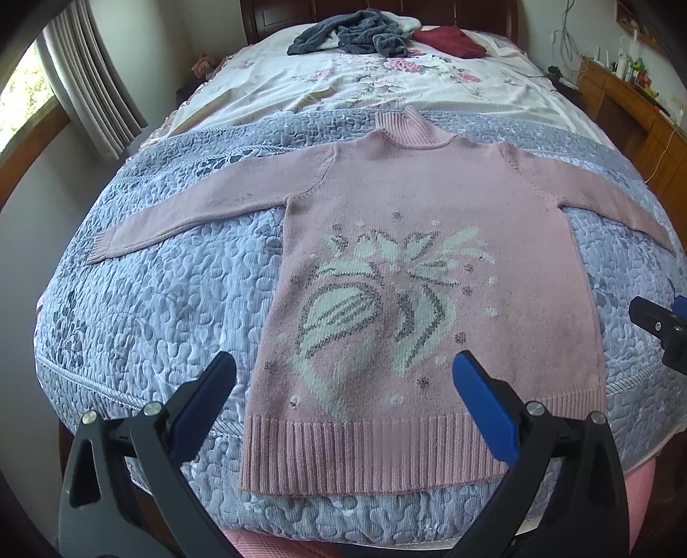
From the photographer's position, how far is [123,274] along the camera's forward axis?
33.1cm

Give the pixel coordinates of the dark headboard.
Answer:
(275, 13)

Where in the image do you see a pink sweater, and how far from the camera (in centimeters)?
(411, 266), 30.2 centimeters

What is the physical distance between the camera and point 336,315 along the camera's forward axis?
0.27m

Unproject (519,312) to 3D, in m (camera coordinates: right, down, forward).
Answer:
(0.202, 0.034, 0.258)

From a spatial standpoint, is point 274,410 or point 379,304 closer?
point 274,410

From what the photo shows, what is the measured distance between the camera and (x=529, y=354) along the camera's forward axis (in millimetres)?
232

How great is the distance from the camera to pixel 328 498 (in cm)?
19.3

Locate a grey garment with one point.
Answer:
(352, 36)

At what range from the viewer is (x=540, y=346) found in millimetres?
234

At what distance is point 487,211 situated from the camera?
1.138ft

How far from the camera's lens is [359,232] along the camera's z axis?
1.114 ft

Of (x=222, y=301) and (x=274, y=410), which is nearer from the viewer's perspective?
(x=274, y=410)

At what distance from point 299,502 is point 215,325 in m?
0.22

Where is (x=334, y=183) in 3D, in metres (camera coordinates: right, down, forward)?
(-0.017, -0.160, 0.406)

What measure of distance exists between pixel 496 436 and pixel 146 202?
25.09 inches

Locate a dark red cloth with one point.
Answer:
(451, 41)

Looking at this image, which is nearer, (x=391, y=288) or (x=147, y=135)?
(x=391, y=288)

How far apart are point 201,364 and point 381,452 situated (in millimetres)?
213

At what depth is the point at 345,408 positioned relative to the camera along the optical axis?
224 mm

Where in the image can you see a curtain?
(89,86)

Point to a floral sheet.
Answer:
(343,86)

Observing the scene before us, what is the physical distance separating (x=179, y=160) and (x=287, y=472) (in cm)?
67.3
